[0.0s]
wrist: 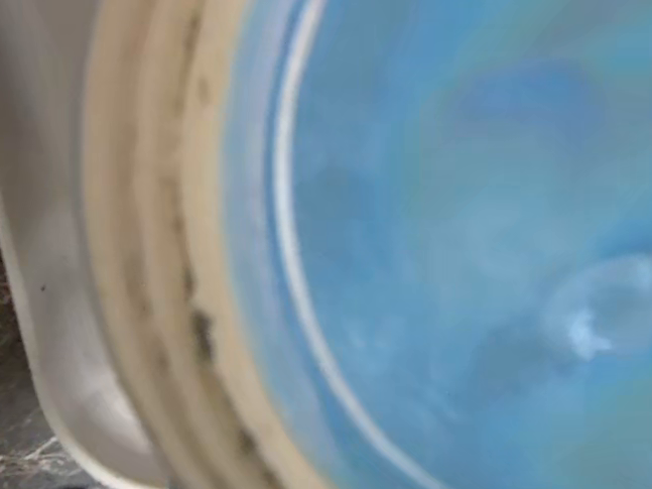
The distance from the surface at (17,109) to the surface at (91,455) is 8 cm.
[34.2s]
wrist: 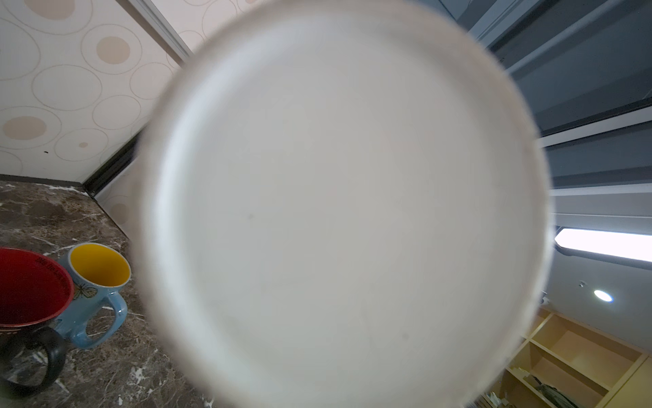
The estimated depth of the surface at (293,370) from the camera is 7 cm.
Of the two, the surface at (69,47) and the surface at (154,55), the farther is the surface at (154,55).
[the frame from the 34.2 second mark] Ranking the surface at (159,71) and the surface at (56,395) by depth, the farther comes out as the surface at (159,71).
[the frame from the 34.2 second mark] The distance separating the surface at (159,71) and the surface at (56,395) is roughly 60 cm.
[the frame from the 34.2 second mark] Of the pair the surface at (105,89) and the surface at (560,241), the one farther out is the surface at (560,241).
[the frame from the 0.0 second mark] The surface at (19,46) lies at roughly 14 cm from the camera.
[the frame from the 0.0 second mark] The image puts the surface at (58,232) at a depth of 15 cm.
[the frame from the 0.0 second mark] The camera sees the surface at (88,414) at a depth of 16 cm.
